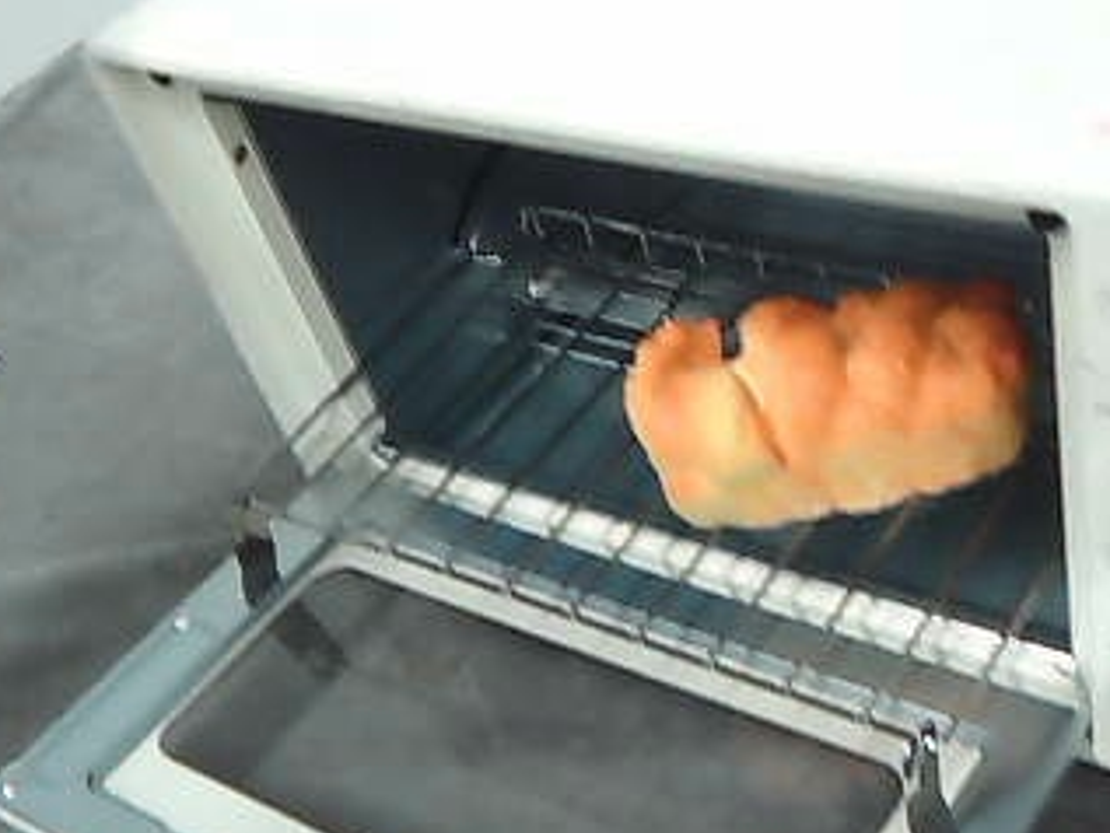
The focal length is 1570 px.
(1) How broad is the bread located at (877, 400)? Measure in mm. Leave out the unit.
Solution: 55
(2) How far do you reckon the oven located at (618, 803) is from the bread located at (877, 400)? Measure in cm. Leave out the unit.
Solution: 15.4
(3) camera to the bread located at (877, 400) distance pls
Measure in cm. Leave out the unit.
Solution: 39.6
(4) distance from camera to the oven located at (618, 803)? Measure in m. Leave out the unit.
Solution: 0.480
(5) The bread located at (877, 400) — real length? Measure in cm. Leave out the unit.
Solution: 10.0
